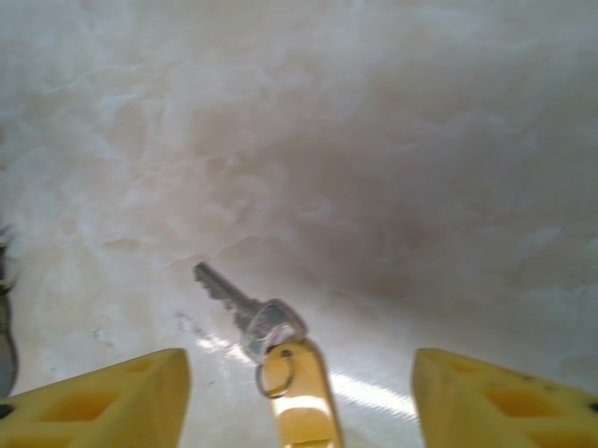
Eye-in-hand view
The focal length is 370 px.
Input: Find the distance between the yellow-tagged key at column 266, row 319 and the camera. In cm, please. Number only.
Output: 14.0
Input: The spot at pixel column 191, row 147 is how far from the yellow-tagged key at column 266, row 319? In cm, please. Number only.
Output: 7.6
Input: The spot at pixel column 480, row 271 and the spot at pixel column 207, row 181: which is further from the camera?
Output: spot at pixel column 207, row 181
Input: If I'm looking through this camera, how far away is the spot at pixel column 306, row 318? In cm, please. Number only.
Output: 13.5
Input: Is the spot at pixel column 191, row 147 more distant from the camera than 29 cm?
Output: no
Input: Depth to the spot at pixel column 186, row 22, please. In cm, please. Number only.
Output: 14.9
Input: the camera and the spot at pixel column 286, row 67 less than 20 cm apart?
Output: yes
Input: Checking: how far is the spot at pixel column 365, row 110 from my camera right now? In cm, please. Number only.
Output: 12.4
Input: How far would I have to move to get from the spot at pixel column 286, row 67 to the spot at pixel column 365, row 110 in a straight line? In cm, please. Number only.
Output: 3.4
